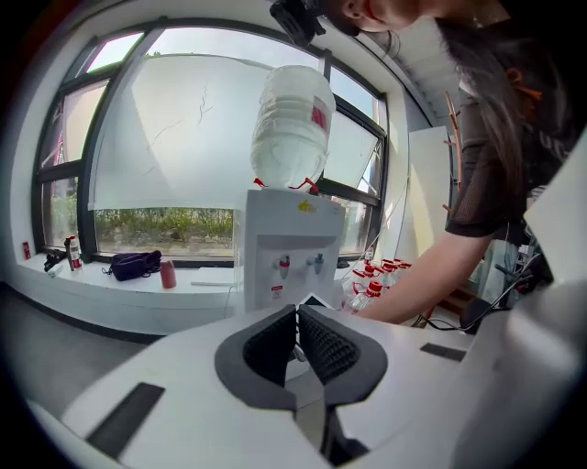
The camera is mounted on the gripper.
> Say which is nearer to the lens: the taps near x=283, y=265 or pixel x=216, y=269.
The taps near x=283, y=265
> When you look at this picture and think about how far things are from the camera, which would you say is nearer, pixel x=218, y=243 or pixel x=393, y=258?
Pixel x=218, y=243
> Say whether pixel x=205, y=303 is located less than 1 m from the camera that shot this.
Yep
> how far is it the taps near x=283, y=265 to pixel x=205, y=303
In m, please.
0.519 m
> Tell me the distance from the viewpoint to pixel x=382, y=125. In m, please.
1.253 m
> Less than 0.72 m from the camera: is that where pixel x=310, y=239 is?
Yep
> Not the pixel distance, the real one: how far is pixel x=339, y=220 from pixel x=218, y=243 in m?
0.825 m
> What is the distance between the camera and pixel x=339, y=220 in m?
0.411 m
